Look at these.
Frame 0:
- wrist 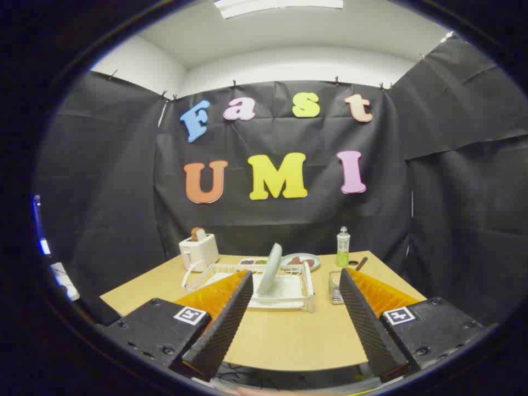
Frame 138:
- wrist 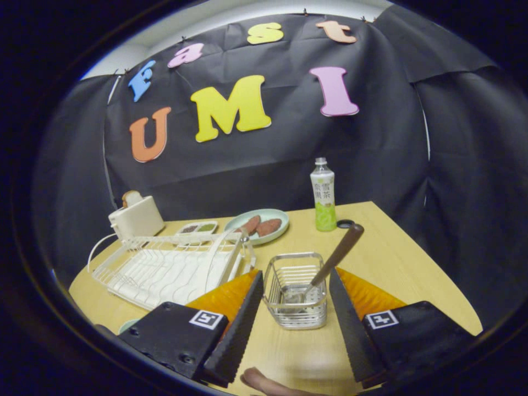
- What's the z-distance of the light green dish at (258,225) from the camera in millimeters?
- 532 mm
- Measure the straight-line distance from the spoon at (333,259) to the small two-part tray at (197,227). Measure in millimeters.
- 571 mm
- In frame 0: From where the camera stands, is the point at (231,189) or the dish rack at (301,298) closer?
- the dish rack at (301,298)
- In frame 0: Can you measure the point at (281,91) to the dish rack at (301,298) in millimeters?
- 1374 mm
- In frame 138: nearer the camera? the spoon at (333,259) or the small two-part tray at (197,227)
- the spoon
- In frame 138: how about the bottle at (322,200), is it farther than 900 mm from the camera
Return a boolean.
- false
